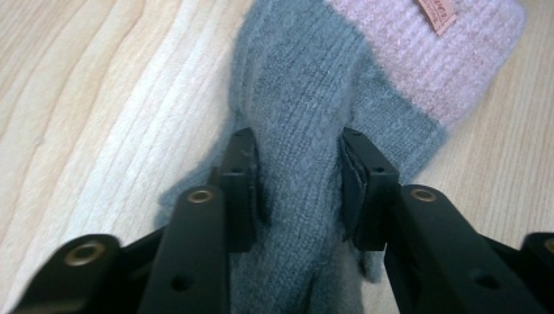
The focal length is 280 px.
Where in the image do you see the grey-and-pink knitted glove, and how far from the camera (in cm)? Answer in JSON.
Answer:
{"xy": [307, 131], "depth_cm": 8.8}

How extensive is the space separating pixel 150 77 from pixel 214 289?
107 millimetres

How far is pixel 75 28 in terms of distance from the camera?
5.12 inches

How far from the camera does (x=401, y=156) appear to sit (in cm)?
10.2

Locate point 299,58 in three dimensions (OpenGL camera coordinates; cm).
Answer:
(0.7, 3.2, -9.2)

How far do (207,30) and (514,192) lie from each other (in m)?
0.156

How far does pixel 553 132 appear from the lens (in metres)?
0.130

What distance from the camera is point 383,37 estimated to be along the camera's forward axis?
100 mm

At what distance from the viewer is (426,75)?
98mm

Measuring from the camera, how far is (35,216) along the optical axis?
11.1 centimetres

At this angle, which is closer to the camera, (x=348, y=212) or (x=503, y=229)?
(x=348, y=212)

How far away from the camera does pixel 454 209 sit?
0.068m

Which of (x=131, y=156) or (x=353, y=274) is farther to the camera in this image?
(x=131, y=156)

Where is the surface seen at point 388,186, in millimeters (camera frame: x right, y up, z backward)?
(30, -8, -77)

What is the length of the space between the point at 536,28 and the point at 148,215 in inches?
8.05

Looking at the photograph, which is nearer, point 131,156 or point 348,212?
point 348,212

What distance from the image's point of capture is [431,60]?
0.320 ft

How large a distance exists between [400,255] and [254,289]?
0.152ft
